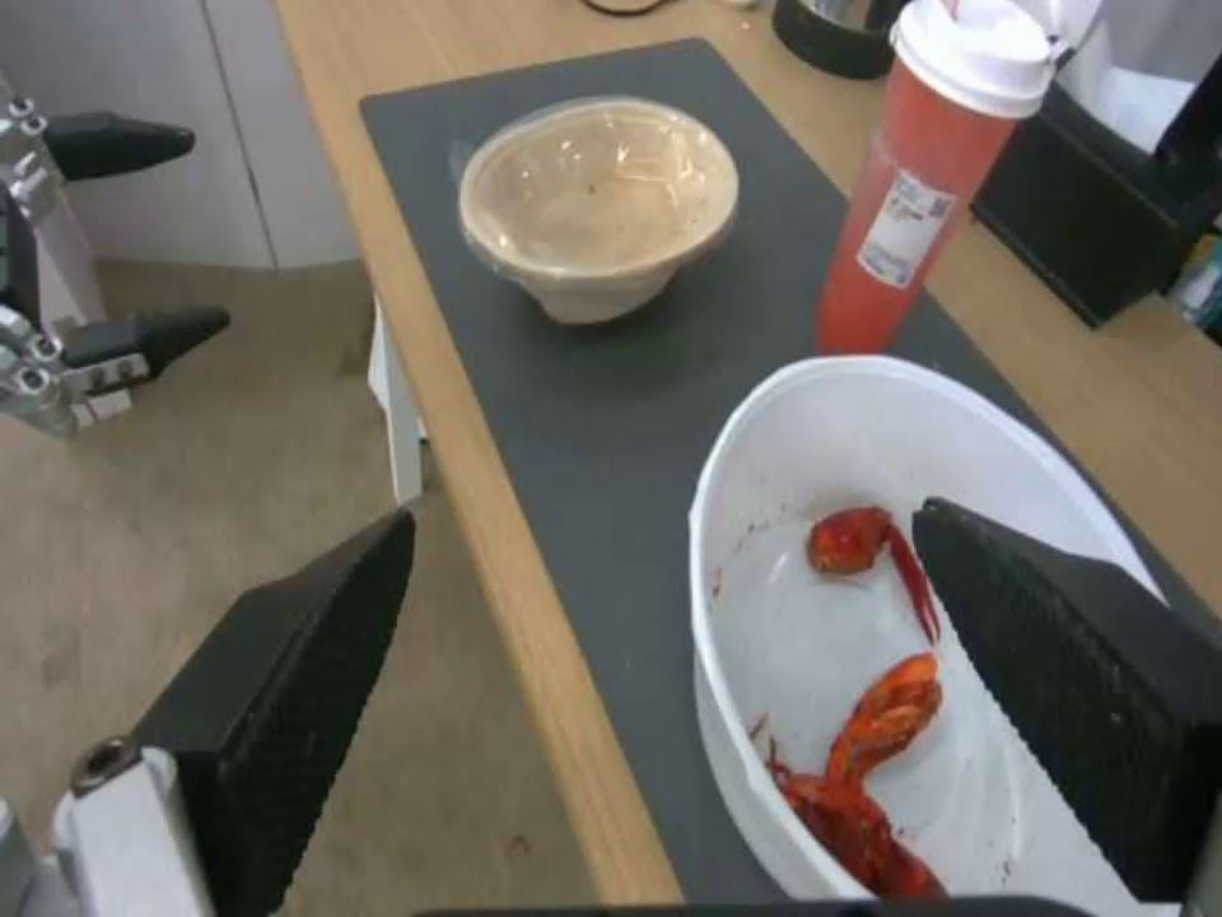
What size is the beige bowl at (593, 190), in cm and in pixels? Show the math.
Physical size ≈ 14.9 cm
Endpoints: (529, 117), (670, 278)
Apparent size = √((670 - 529)² + (278 - 117)²) = 214 px
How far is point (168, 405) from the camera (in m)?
1.325
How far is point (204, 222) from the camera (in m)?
1.453
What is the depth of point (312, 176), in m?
1.437
